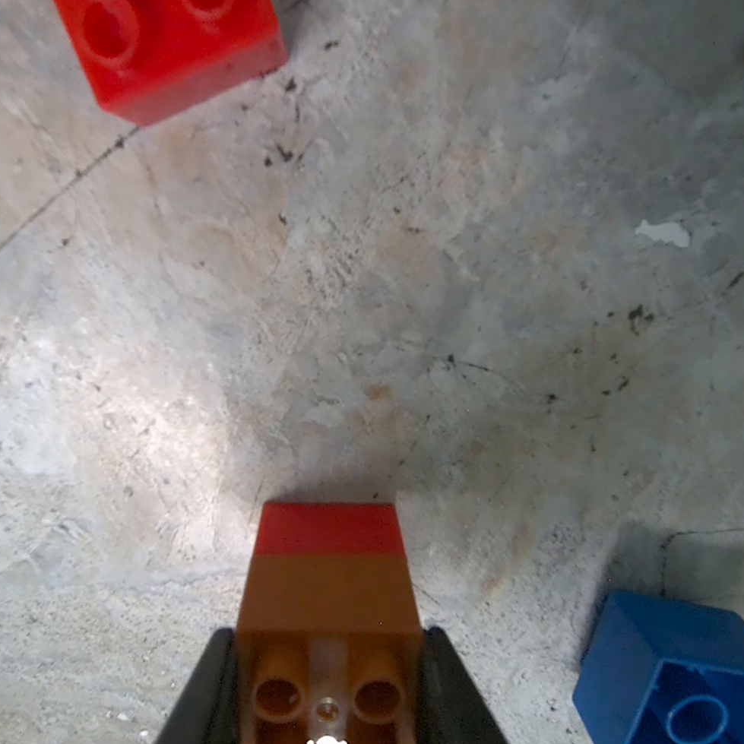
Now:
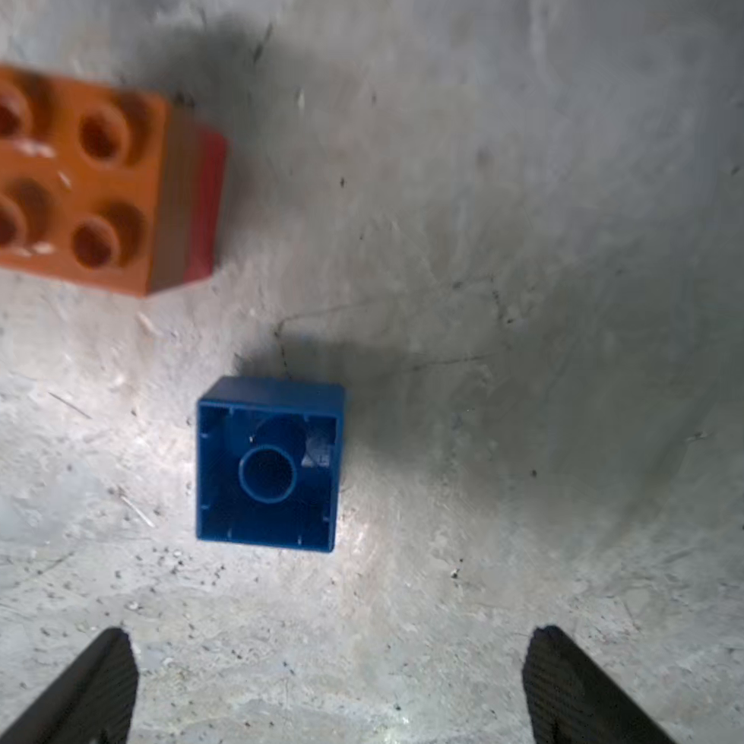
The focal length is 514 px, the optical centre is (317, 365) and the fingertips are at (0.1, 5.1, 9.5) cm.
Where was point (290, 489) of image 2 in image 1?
[715, 736]
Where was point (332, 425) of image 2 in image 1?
out of view
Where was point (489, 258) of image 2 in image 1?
out of view
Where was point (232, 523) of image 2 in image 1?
out of view
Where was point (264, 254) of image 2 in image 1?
[677, 471]
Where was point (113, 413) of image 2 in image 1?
[467, 601]
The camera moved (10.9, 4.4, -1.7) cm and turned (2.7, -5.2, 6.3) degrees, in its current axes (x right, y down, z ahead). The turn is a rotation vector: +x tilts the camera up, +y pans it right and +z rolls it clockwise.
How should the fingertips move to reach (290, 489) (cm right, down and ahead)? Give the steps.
In image 1: (715, 736)
Lens distortion: small
With the camera's turn undone = (715, 736) rotated by (-2.7, 5.2, -6.3) degrees = (859, 753)
Disparity in x = 859 - 290 = 569 px
Pixels from centre = 859 - 317 = 542 px
Depth = (focal length · move right - pixels from centre · move ahead) / disparity = (514 · 10.9 - 542 · (-1.7)) / 569 = (5602.6 - (-921.4)) / 569 = 6524 / 569 = 11.5 cm
Right of the camera ≈ -0.6 cm
Down from the camera ≈ 2.6 cm
Offset = (right, down, depth) - fingertips = (-0.6, 2.6, 11.5) - (0.1, 5.1, 9.5) = (-0.7, -2.5, 2.0) cm
Between the fingers? no
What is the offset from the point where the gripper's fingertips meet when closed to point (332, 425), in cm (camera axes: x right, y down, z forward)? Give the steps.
In image 1: out of view, so can't triangulate
Depth ≈ 11.4 cm
Right of the camera = (x - centre x) · depth / focal length = (332 - 317) · 11.4 / 514 = 0.3 cm
Down from the camera = (y - centre y) · depth / focal length = (425 - 365) · 11.4 / 514 = 1.3 cm
Offset = (right, down, depth) - fingertips = (0.3, 1.3, 11.4) - (0.1, 5.1, 9.5) = (0.2, -3.8, 1.9) cm
Between the fingers? no
